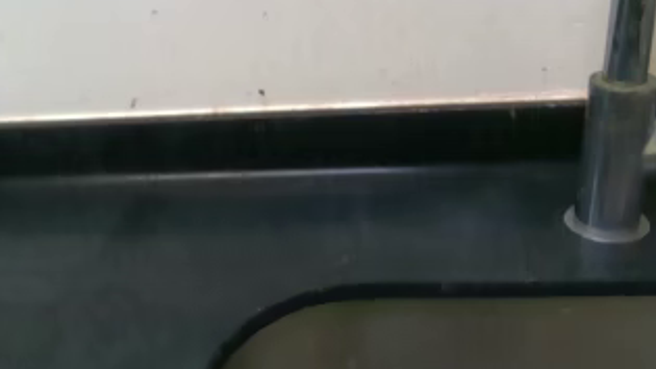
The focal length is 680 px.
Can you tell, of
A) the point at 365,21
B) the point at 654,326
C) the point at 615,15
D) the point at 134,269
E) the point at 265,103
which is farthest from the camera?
the point at 265,103

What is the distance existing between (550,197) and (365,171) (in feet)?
0.438

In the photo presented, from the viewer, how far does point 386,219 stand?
0.460 m

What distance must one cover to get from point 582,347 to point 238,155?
0.893 feet

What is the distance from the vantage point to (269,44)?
49.4cm

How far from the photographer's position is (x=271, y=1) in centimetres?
48.0

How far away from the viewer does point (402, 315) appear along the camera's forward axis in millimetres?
408

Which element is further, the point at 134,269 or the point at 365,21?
the point at 365,21

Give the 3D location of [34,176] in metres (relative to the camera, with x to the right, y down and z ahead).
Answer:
(-0.236, -0.007, 0.538)

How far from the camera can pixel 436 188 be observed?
0.493 m

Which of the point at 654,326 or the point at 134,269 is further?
the point at 134,269

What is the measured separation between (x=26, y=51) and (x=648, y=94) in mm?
429

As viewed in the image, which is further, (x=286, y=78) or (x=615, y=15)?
(x=286, y=78)

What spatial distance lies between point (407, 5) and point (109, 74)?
0.228 meters

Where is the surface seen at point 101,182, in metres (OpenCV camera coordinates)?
(-0.181, -0.002, 0.535)

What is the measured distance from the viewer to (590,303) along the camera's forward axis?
1.297 ft

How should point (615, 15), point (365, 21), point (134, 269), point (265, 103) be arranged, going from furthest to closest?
point (265, 103)
point (365, 21)
point (134, 269)
point (615, 15)

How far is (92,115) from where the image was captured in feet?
1.723

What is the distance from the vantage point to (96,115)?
1.720 feet

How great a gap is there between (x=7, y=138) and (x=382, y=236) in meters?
0.306

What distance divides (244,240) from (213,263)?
0.031 metres

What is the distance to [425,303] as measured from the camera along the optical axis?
1.323 feet

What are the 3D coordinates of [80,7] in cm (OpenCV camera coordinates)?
(-18.2, -13.0, 49.0)
